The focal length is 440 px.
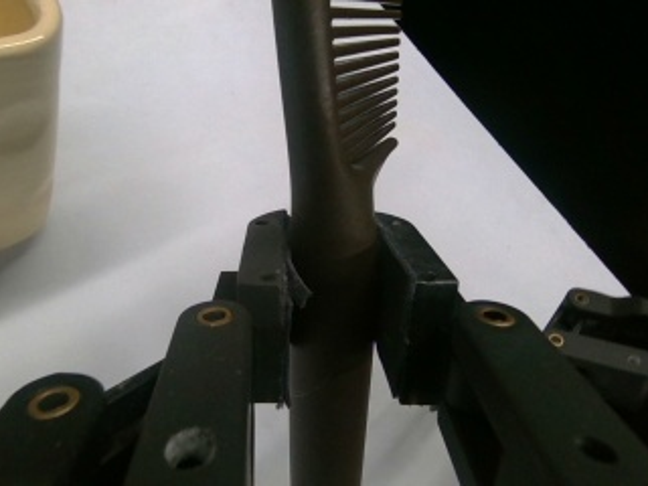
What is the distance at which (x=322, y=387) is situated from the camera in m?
0.085

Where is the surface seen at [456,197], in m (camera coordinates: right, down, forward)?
(0.105, -0.036, 0.363)

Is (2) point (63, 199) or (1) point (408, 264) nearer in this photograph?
(1) point (408, 264)

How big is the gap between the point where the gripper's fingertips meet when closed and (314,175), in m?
0.032

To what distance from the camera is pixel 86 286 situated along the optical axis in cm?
18.6

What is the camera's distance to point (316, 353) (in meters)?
0.084

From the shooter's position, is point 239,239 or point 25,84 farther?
point 239,239

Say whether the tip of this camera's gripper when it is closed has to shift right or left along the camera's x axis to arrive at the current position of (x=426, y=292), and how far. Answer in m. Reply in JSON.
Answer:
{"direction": "right", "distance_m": 0.018}

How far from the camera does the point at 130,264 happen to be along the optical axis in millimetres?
201

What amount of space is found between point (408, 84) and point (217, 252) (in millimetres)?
269

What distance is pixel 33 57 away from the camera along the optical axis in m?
0.102

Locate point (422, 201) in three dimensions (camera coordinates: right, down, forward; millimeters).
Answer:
(73, -31, 339)

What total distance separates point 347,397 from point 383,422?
0.163 m

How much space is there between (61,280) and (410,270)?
16.6 cm

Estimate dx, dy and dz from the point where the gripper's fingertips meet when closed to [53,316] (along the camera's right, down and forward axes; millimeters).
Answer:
(-112, 29, 62)

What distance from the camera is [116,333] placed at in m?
0.184

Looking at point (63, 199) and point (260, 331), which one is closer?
point (260, 331)

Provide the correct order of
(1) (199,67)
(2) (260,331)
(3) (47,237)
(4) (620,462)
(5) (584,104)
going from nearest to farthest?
(4) (620,462)
(2) (260,331)
(3) (47,237)
(1) (199,67)
(5) (584,104)

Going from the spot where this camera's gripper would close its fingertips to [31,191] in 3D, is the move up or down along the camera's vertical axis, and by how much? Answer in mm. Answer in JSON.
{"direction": "up", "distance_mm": 21}

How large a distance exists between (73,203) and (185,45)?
0.147 metres

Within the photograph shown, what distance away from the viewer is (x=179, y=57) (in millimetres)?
281

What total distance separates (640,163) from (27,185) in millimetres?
907

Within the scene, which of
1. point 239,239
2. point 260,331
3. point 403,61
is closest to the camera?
point 260,331

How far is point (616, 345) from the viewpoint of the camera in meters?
0.162

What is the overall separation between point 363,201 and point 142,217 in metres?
0.163

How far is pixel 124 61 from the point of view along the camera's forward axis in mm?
256

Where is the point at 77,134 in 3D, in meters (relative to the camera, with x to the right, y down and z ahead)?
(-0.129, -0.057, 0.218)
